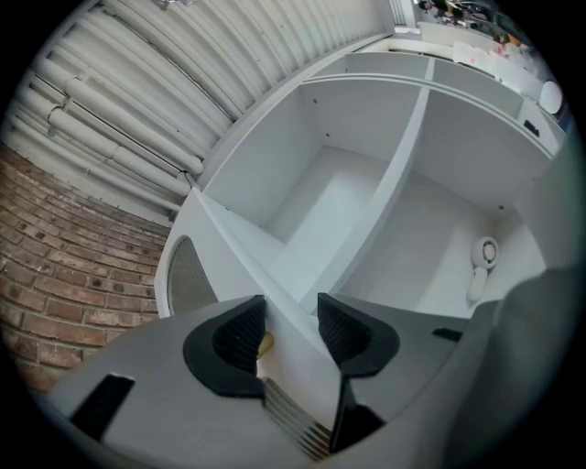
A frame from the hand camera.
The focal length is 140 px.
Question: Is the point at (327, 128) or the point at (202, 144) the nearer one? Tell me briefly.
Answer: That's the point at (327, 128).

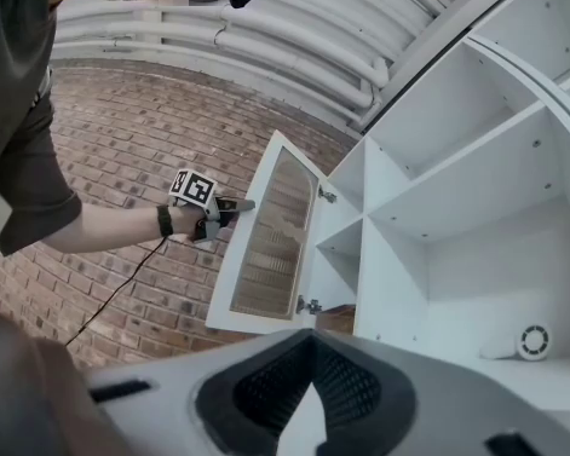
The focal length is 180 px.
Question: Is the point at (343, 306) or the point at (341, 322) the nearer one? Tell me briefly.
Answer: That's the point at (341, 322).

